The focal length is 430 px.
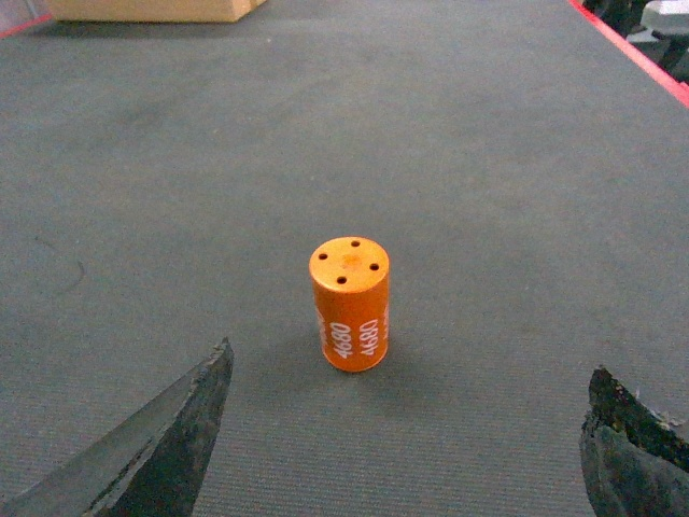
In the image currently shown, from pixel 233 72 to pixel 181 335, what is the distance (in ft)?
1.866

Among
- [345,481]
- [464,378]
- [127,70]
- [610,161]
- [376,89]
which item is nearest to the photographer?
[345,481]

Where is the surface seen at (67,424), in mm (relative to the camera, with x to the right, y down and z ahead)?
(-173, 95, 260)

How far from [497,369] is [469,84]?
1.694 feet

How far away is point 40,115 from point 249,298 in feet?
1.720

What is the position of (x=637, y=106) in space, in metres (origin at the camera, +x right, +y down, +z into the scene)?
(0.383, -0.219, 0.578)

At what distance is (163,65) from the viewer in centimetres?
76.5

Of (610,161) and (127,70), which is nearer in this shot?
(610,161)

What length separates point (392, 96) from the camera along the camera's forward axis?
629mm

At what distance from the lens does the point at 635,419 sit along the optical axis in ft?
0.270

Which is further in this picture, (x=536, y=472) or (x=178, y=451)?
(x=536, y=472)

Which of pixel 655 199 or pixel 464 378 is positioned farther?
pixel 655 199

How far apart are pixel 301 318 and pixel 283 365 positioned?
0.041 metres

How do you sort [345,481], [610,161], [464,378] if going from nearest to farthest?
[345,481], [464,378], [610,161]

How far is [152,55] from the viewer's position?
810 millimetres

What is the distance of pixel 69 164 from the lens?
50.1 centimetres

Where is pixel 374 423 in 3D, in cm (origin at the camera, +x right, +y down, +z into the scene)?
(1.2, 9.2, 25.5)

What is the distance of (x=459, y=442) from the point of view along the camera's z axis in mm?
246

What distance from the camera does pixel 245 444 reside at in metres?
0.249

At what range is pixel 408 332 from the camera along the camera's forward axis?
302 millimetres

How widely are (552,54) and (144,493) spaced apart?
882 mm

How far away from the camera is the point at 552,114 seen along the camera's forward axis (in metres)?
0.565

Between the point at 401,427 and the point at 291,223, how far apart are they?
217mm
